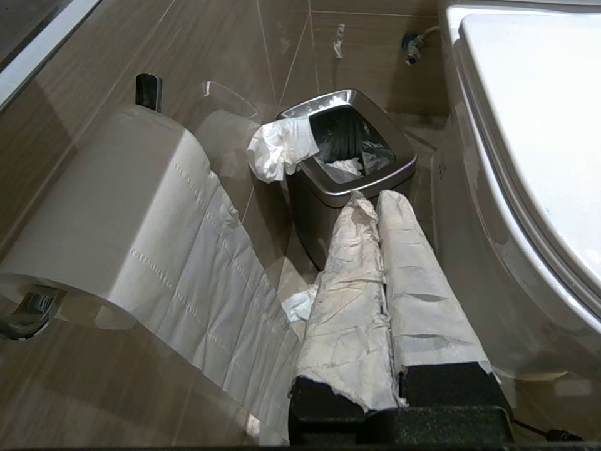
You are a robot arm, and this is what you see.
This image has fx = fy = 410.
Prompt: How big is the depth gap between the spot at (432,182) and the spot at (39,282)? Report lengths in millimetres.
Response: 775 millimetres

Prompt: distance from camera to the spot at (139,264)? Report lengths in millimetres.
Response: 190 millimetres

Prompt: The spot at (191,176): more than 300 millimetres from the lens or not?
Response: No

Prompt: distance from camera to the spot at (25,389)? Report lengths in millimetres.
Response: 250 millimetres

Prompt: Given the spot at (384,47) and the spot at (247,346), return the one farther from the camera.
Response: The spot at (384,47)

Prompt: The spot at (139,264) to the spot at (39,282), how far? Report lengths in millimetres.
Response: 38 millimetres

